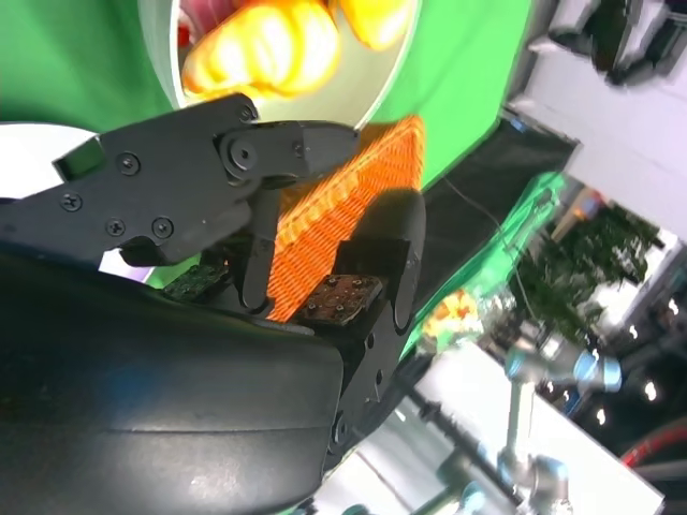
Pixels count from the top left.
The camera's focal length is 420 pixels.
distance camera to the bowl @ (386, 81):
33.0 cm.
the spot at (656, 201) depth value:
240.6 cm.
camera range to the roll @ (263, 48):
23.3 cm.
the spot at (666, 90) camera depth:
202.4 cm.
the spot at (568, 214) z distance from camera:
314.4 cm.
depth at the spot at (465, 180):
113.3 cm.
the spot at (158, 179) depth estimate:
9.2 cm.
